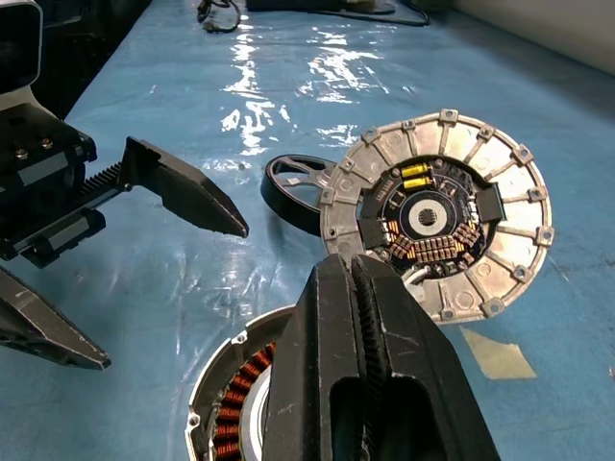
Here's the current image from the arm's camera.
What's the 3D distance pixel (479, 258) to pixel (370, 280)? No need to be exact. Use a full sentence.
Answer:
Between pixel (479, 258) and pixel (370, 280), the distance is 0.09 m.
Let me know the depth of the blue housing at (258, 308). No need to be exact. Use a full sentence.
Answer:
I can't spot any blue housing.
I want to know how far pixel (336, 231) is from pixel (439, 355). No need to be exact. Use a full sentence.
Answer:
Pixel (439, 355) lies at a distance from pixel (336, 231) of about 0.10 m.
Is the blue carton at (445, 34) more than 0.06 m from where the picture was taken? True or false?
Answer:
I can't see the blue carton here.
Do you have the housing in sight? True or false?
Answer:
True
